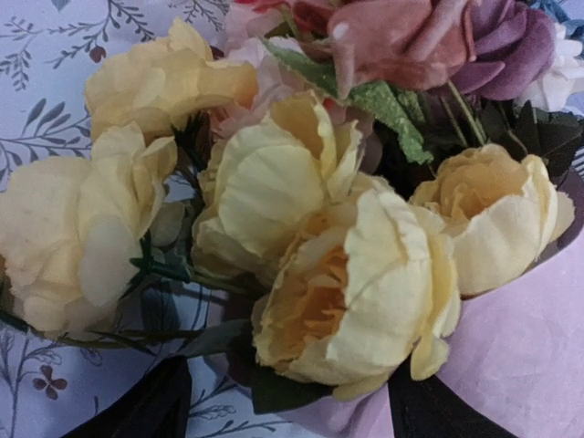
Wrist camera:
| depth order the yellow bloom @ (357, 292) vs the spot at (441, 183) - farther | spot at (441, 183) |
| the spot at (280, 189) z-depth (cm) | 6.9 |
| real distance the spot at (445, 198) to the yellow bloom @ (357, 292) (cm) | 4.7 |
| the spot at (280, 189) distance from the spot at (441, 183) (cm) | 5.0 |
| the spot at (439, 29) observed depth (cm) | 6.4 |
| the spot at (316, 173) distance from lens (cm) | 6.8 |
